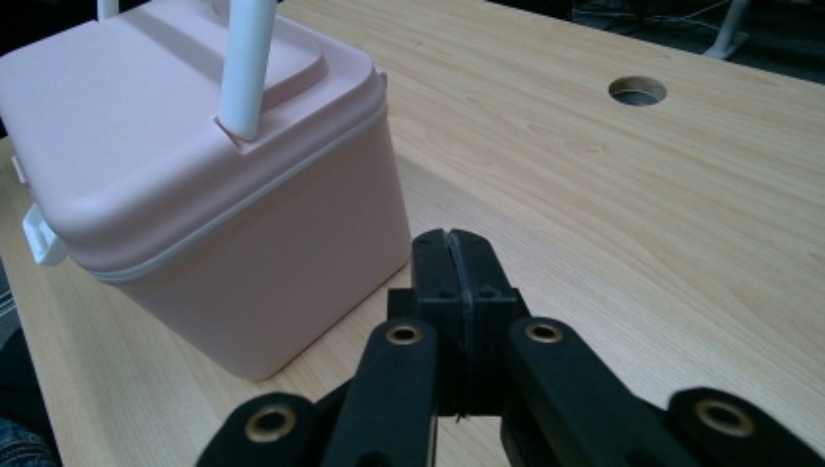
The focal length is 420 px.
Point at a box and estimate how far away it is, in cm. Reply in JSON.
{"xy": [195, 183], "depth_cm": 16.5}
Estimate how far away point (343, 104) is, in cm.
19.2
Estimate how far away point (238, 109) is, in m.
0.167
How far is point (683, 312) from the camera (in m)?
0.252
